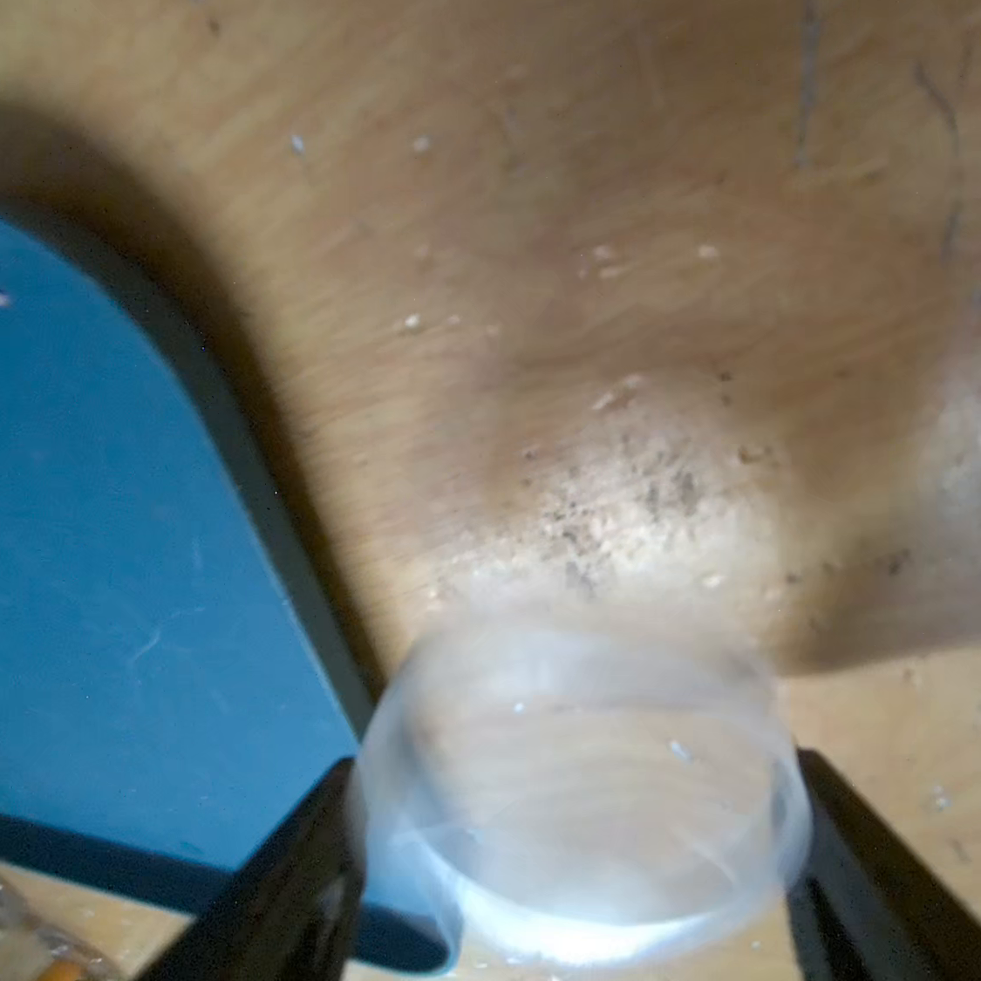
What's the along-axis gap between the gripper tips and the blue tray at x=27, y=630? In inches, please.
2.4

Sideways, where's the blue tray at x=27, y=630 compared to the fingertips? In inches, please. Positive means left.
6.0

